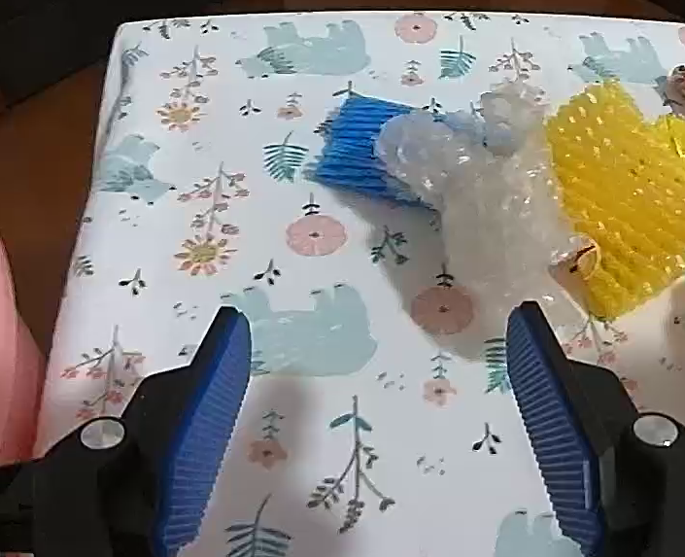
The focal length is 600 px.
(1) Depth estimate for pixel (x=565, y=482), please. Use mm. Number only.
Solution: 85
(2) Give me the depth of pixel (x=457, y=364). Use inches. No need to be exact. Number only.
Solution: 8
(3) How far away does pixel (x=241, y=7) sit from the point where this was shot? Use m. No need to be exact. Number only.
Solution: 1.22
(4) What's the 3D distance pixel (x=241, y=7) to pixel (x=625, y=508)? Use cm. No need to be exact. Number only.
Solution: 133
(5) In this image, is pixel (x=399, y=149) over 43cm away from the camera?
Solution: no
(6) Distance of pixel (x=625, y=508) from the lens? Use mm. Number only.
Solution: 70
